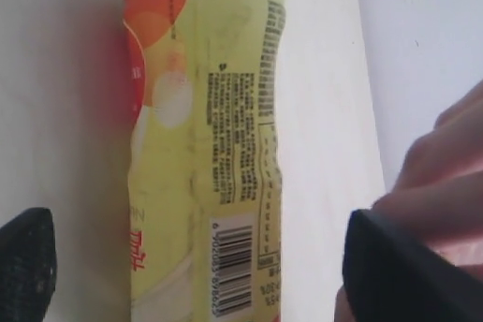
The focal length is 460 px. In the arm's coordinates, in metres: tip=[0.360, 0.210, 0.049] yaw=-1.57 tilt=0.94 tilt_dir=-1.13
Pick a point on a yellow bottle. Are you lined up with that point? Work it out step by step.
Yellow bottle: pixel (206, 151)
Where the gripper would land if lowered vertically: (37, 204)
Error right in the picture ≈ 0.032 m
Error up in the picture ≈ 0.021 m
Picture right, in the arm's axes = (cos(yaw), sin(yaw)) = (cos(-1.57), sin(-1.57)) = (0.001, -1.000)
Picture up, in the arm's axes = (-sin(yaw), cos(yaw)) = (1.000, 0.001)
Move = error right × picture right + error up × picture up = 0.032 × (0.001, -1.000) + 0.021 × (1.000, 0.001) = (0.021, -0.032) m
Target = tip + move = (0.360, 0.210) + (0.021, -0.032) = (0.381, 0.178) m
Distance to move = √(0.021² + (-0.032)²) = 0.038 m
Lined up (within 0.02 m)? 0.038 ≥ 0.02, so no
